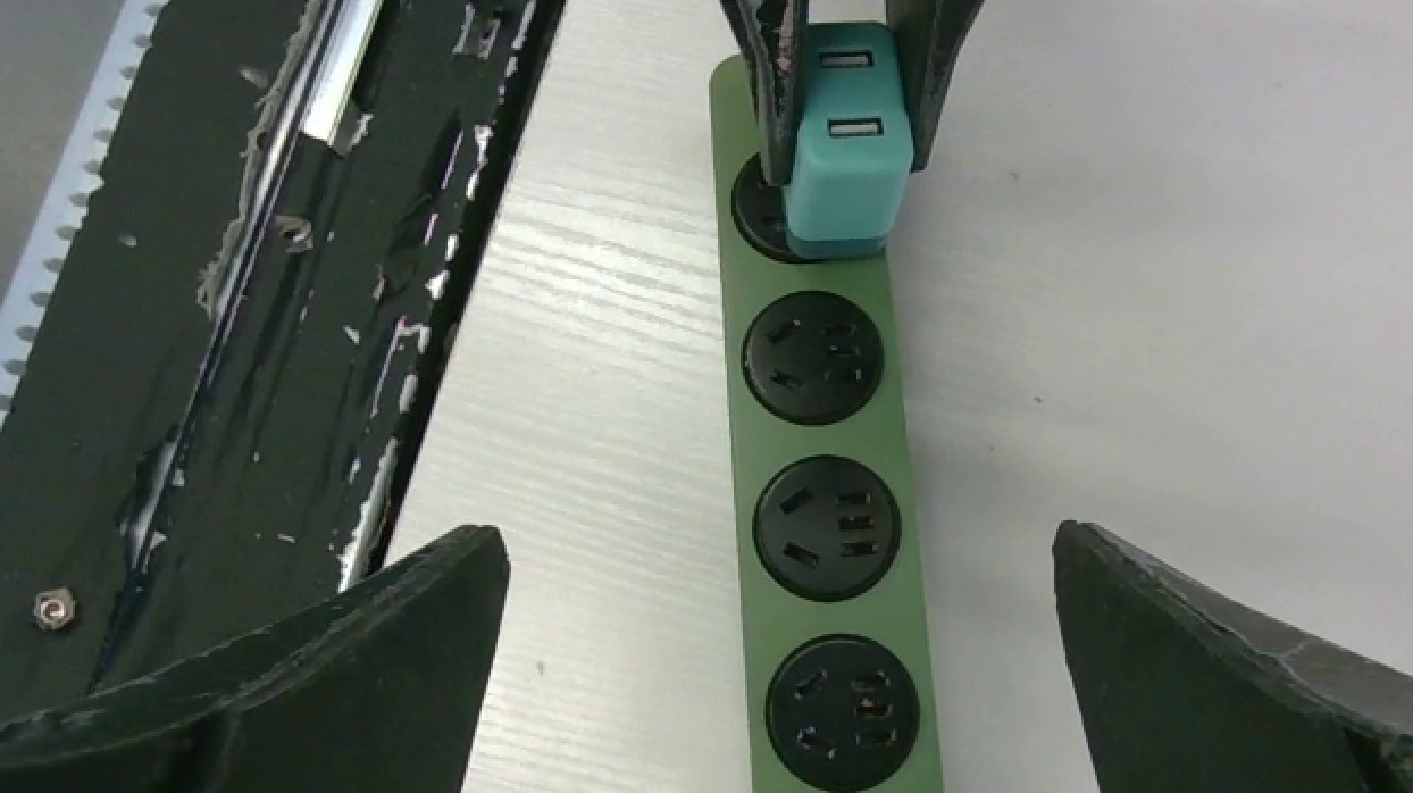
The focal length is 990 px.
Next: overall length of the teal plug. 55 millimeters
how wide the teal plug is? 26 millimeters
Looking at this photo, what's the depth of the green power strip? 234 millimeters
